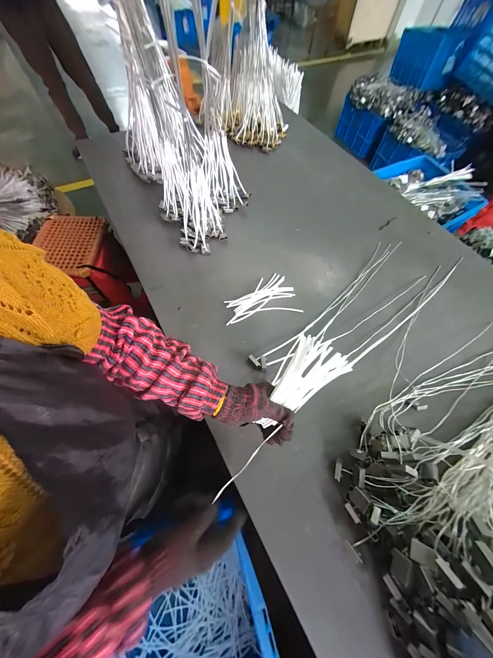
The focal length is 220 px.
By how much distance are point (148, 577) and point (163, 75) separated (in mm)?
1180

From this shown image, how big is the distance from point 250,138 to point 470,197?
1.093 m

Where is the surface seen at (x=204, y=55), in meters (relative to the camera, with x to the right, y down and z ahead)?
(-0.096, -0.624, 0.499)

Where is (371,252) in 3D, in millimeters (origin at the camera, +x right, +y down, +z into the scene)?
(414, -254, 725)

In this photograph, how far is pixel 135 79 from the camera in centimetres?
68.3

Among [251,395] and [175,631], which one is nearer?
[251,395]

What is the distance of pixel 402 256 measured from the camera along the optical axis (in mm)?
720

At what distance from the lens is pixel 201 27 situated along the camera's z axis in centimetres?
44.7

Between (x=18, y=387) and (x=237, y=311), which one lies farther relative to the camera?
(x=237, y=311)

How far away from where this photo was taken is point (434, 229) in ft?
2.587

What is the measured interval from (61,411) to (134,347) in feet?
0.505

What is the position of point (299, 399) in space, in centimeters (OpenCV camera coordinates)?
(9.3, 12.4, 38.4)

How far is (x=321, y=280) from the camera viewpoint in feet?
2.190

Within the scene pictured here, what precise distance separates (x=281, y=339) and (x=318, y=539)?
0.403 metres

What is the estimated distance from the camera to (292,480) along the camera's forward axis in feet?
1.467

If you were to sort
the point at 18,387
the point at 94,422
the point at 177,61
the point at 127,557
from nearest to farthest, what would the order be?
1. the point at 18,387
2. the point at 94,422
3. the point at 127,557
4. the point at 177,61

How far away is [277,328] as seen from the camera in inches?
22.86

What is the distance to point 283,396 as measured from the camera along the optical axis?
384 mm

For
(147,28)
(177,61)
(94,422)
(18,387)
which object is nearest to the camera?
(18,387)

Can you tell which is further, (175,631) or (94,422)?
(175,631)

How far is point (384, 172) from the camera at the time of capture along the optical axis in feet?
3.871

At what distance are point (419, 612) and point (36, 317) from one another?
0.588 m

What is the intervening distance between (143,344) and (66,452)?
17.9 cm
